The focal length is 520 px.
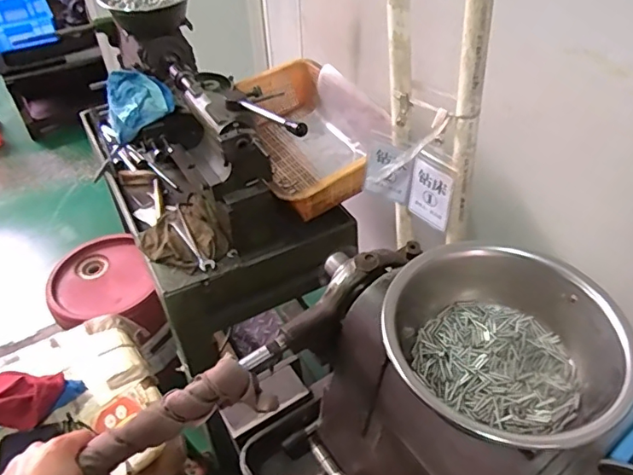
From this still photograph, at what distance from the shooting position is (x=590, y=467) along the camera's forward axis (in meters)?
0.387

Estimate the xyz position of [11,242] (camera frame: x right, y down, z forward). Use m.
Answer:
(-1.295, 0.022, 2.217)

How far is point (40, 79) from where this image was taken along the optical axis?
8.187 ft

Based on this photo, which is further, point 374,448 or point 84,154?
point 84,154

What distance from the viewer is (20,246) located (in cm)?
217.9

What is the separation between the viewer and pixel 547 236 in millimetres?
992

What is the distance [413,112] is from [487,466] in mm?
395

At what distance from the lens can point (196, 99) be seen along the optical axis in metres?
0.887

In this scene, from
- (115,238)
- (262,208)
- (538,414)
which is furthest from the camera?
(115,238)

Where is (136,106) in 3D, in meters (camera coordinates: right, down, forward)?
(-0.318, -0.232, 0.919)

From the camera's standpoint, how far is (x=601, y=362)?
0.376 meters

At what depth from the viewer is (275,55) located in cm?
167.0

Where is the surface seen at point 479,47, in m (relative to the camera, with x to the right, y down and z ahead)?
(0.159, -0.185, 0.505)

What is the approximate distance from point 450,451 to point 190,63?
90.5 centimetres

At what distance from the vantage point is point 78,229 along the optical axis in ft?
6.920

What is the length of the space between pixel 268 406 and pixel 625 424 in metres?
0.390

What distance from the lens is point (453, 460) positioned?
448 millimetres

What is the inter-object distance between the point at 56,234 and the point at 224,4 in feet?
4.194

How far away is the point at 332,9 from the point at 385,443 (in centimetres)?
110.2

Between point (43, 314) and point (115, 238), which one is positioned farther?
point (43, 314)

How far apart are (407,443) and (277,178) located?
691 mm

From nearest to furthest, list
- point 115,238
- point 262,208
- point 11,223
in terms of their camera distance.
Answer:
1. point 262,208
2. point 115,238
3. point 11,223
